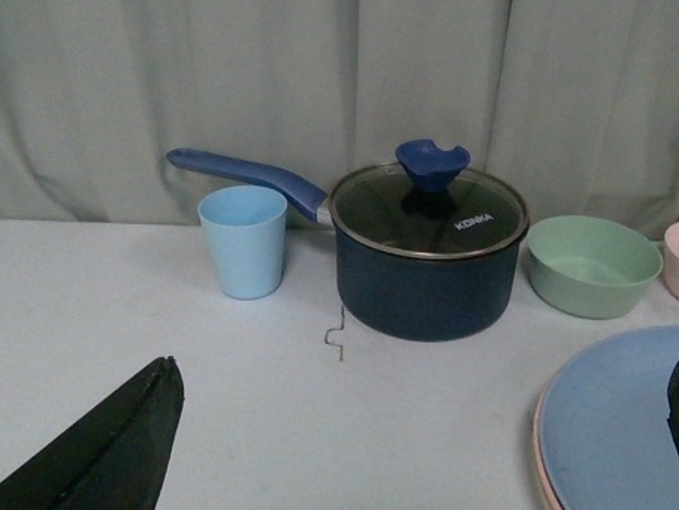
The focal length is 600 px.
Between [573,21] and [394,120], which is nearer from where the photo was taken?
[573,21]

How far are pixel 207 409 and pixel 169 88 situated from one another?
0.29 m

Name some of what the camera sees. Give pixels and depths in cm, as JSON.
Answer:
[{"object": "bench", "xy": [105, 304], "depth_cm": 54.8}]

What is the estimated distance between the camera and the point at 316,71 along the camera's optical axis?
525mm

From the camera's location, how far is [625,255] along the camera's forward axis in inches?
22.41

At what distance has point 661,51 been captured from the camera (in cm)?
51.2

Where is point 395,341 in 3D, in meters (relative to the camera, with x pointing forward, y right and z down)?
(0.502, 0.047, 0.072)

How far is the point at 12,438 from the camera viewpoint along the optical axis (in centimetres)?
42.0

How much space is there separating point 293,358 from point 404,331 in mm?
94

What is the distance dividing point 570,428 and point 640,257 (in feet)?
0.75

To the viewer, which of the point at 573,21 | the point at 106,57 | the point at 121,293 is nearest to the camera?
the point at 573,21

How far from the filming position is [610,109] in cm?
53.2

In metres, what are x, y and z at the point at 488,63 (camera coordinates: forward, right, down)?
(0.510, 0.129, -0.167)

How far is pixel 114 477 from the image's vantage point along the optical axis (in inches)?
3.16

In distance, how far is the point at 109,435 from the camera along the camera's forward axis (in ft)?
0.26

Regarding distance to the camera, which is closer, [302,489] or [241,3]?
[302,489]

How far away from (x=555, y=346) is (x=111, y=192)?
0.46 meters

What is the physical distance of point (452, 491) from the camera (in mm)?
376
